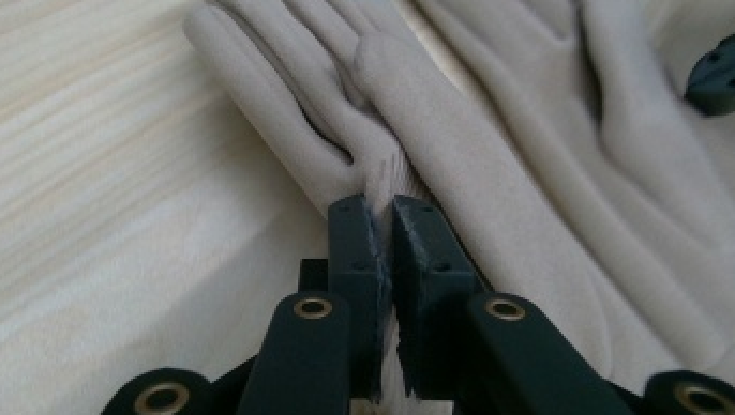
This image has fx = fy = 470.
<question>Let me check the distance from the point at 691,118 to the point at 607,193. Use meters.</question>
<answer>0.054</answer>
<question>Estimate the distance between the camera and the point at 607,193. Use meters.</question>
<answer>0.165</answer>
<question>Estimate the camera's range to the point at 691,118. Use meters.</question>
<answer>0.184</answer>
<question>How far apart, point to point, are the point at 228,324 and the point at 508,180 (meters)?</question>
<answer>0.088</answer>
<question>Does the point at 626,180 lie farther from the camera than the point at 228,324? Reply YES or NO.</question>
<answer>YES</answer>
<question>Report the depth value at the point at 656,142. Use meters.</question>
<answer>0.166</answer>
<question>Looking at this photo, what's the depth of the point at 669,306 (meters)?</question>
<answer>0.143</answer>
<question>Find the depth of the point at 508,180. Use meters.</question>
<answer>0.138</answer>
